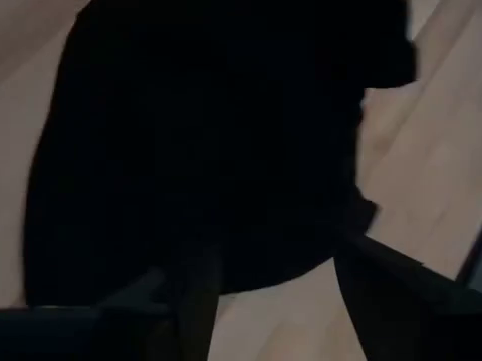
1. Please tell me the depth of the fabric at pixel [212, 141] as seen from the camera.
A) 61.4 cm
B) 28.1 cm
B
2. In this wrist-cam shot, is the fabric at pixel [212, 141] on the left or the right side of the fingers?
A) left
B) right
A
